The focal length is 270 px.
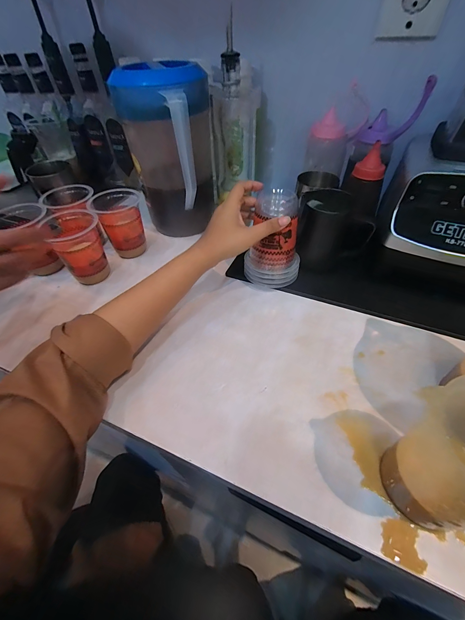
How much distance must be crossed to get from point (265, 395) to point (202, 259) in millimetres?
188

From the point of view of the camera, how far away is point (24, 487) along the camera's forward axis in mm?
202

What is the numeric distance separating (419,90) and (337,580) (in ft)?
4.098

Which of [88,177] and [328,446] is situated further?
[88,177]

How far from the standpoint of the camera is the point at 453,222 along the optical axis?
14.39 inches

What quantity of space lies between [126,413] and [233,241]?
25.3 cm

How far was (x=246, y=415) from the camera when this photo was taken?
0.314 metres

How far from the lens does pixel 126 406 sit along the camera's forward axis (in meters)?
0.325

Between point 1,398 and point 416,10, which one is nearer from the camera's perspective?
point 1,398

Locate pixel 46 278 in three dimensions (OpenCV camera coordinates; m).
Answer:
(-0.342, -0.057, 0.491)

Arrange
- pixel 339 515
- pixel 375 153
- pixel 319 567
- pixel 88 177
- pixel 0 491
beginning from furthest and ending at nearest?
pixel 319 567
pixel 88 177
pixel 375 153
pixel 339 515
pixel 0 491

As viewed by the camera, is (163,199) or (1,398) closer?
(1,398)

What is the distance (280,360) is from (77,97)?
2.655 ft

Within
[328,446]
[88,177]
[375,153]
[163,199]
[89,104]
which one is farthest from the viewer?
[88,177]

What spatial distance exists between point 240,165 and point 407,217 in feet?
1.090

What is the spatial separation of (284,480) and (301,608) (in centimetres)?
90.3

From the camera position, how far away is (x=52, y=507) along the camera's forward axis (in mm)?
219

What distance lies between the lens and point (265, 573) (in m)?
0.849

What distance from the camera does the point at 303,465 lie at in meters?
0.277

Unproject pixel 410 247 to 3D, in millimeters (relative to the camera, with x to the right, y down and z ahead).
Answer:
(264, -92, 395)

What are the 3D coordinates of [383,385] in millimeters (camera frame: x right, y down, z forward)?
(187, 94, 332)

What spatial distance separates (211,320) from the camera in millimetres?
411

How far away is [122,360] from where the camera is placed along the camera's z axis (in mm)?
322
